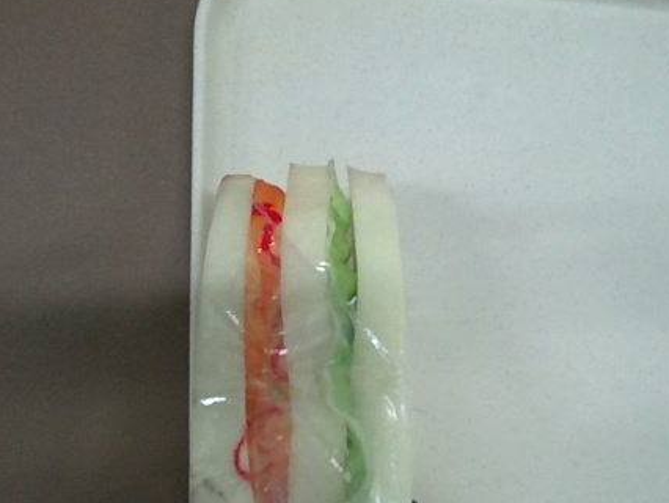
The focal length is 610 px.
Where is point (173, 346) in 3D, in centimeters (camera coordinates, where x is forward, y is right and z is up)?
(21.2, -5.4, -3.2)

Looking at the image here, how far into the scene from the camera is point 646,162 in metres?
0.209

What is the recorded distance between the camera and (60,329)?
21.1cm

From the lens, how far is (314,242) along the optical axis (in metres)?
0.137

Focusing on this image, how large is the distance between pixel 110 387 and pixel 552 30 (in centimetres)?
19.3

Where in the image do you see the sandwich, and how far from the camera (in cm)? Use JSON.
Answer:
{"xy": [299, 420], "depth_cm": 12.2}

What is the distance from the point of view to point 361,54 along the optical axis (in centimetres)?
20.6

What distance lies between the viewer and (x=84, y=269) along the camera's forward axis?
21.1 cm

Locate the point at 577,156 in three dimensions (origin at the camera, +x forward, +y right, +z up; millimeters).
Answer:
(208, 85, 33)

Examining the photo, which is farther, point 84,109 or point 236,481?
point 84,109

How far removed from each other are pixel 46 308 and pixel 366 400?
0.437 feet

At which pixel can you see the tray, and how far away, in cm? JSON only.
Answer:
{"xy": [621, 219], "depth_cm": 20.9}

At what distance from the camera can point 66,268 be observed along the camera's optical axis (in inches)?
8.29

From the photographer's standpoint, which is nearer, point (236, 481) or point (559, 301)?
point (236, 481)

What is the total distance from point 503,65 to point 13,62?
15.9 cm

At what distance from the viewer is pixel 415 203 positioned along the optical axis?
0.207 meters

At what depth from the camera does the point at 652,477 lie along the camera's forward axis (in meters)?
0.212

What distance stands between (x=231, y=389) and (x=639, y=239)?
15.8cm
